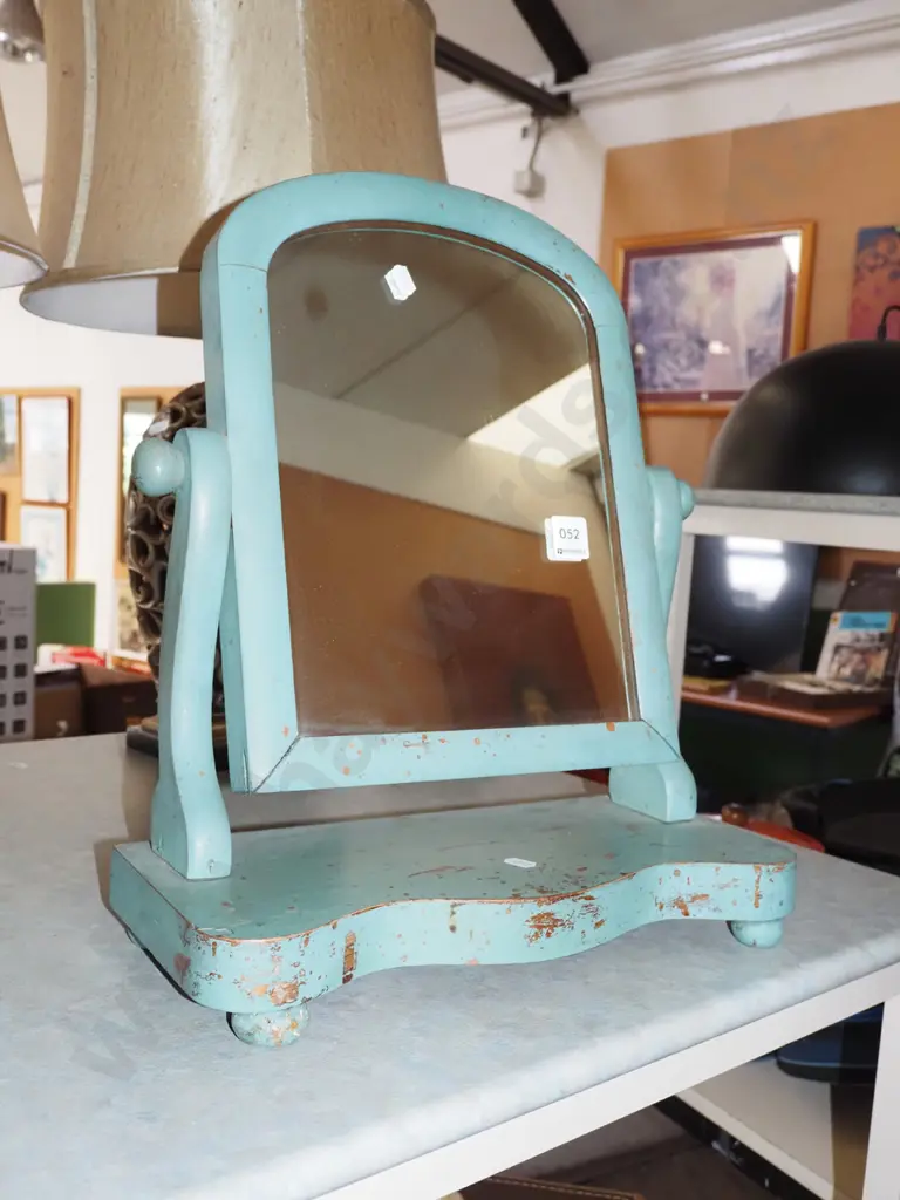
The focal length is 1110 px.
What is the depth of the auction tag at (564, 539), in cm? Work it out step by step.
Edge pixels: (566, 516), (566, 562)
True size ≈ 3.7 cm
Apparent size = 562 - 516 = 46 px
Distance from the camera = focal length * true size / apparent size = 1110 * 3.7 / 46 = 89.3 cm
